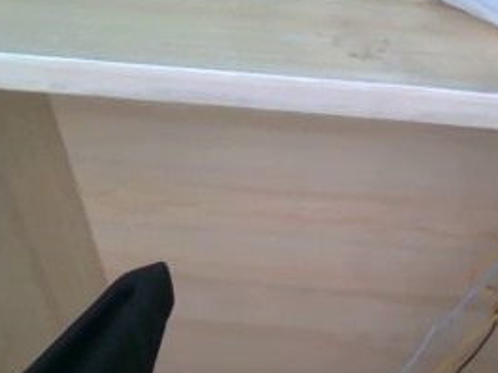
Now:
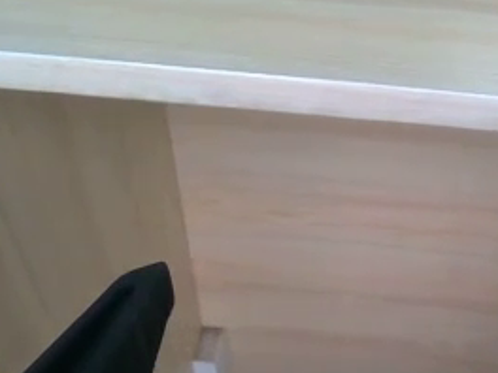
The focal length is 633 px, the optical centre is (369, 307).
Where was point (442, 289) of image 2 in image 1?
[348, 279]
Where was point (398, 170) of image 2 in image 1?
[287, 159]
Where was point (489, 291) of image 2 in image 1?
[395, 280]
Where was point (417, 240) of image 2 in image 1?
[316, 229]
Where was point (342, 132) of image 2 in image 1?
[225, 121]
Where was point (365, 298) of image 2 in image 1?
[273, 289]
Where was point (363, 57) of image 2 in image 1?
[26, 27]
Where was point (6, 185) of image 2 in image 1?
out of view
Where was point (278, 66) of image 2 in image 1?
out of view
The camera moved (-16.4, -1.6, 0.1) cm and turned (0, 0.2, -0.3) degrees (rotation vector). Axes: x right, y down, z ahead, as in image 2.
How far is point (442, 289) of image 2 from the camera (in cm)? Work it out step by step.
Match in image 1: (348, 279)
Lens distortion: small
Corrected for the turn = (348, 279) rotated by (0, -0.2, 0.3) degrees = (346, 279)
Shift in x = 346 - 442 = -96 px
Pixels from centre = 346 - 369 = -23 px
Depth = (focal length · move right - pixels from centre · move ahead) / shift = (633 · (-16.4) - (-23) · 0.1) / (-96) = (-10381.2 - (-2.3)) / (-96) = -10378.9 / (-96) = 108.1 cm
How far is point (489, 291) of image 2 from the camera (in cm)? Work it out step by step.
Match in image 1: (395, 280)
Lens distortion: small
Corrected for the turn = (395, 280) rotated by (0, -0.2, 0.3) degrees = (393, 280)
Shift in x = 393 - 489 = -96 px
Pixels from centre = 393 - 369 = 24 px
Depth = (focal length · move right - pixels from centre · move ahead) / shift = (633 · (-16.4) - 24 · 0.1) / (-96) = (-10381.2 - 2.4) / (-96) = -10383.6 / (-96) = 108.2 cm
